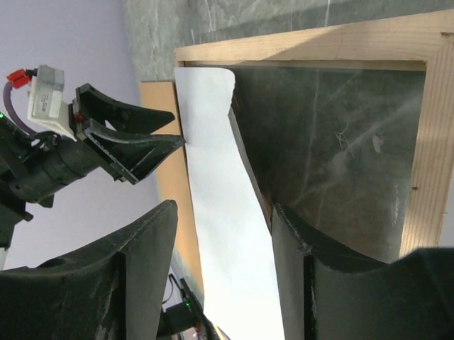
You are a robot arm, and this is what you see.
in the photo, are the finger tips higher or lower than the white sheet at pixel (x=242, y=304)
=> higher
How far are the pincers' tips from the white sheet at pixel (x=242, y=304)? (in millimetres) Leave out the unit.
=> 283
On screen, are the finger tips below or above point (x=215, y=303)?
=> above
